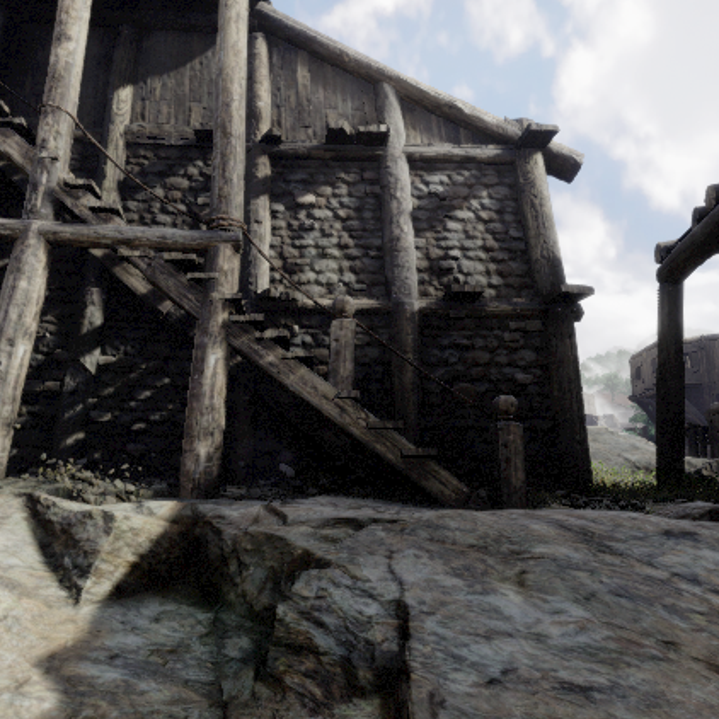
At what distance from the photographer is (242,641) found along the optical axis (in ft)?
12.0

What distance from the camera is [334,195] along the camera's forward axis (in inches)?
368

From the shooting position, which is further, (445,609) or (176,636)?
(176,636)

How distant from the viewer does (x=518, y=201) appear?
9694 mm

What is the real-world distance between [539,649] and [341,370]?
379 cm

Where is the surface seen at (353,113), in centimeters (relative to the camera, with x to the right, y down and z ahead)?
(-15, -445, 981)

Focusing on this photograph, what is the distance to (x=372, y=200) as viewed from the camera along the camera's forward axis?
939 cm

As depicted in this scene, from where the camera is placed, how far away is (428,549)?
382 centimetres

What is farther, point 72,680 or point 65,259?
point 65,259

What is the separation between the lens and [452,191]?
959cm

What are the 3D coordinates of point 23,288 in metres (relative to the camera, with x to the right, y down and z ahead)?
(-3.94, -0.83, 5.94)

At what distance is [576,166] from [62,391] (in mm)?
9293

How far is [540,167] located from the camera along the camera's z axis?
9752 mm

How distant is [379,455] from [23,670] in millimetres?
3856

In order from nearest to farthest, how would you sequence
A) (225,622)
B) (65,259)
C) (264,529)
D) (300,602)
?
(300,602) → (225,622) → (264,529) → (65,259)

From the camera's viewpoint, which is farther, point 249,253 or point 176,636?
point 249,253

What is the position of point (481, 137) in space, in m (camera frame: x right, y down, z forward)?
(2.13, -3.99, 10.01)

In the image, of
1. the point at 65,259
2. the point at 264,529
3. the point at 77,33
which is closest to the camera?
the point at 264,529

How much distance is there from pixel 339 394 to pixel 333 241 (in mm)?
3854

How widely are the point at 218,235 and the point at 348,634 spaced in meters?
4.74

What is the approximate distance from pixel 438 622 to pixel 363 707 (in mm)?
599

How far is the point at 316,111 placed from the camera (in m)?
9.72

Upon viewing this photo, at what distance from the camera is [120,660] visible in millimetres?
3194
